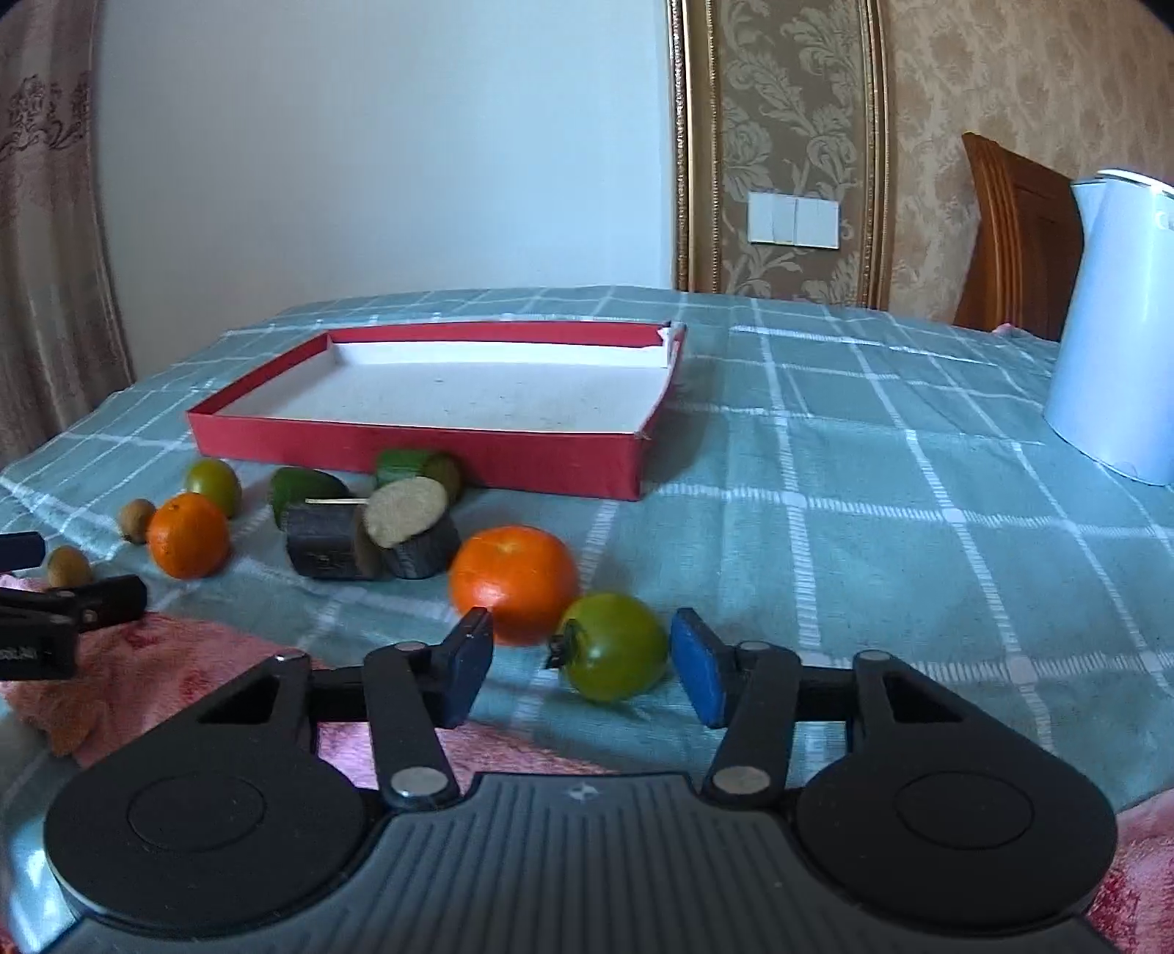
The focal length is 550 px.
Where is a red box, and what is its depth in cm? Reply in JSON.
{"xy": [536, 405], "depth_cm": 36.6}
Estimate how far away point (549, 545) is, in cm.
18.5
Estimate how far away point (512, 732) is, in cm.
15.3
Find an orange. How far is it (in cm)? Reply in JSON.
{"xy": [189, 544], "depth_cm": 20.5}
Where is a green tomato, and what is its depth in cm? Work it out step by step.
Location: (609, 647)
Edges: (568, 609), (653, 684)
Size in the image = √((653 - 568)² + (684 - 609)²) = 113 px
Physical size ≈ 3.4 cm
Depth = focal length · physical size / size in the image = 550 · 3.4 / 113 = 16.5 cm
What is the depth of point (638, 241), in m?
0.926
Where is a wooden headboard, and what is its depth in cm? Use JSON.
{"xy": [1017, 260], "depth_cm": 76.2}
